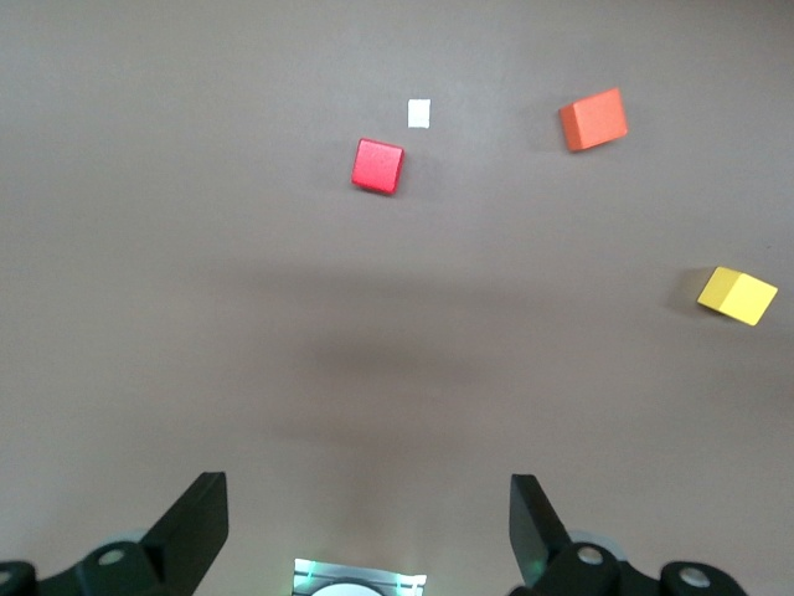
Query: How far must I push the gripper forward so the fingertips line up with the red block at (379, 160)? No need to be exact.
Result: 39 centimeters
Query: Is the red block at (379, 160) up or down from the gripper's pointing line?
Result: up
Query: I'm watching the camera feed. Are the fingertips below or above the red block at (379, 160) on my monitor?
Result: below
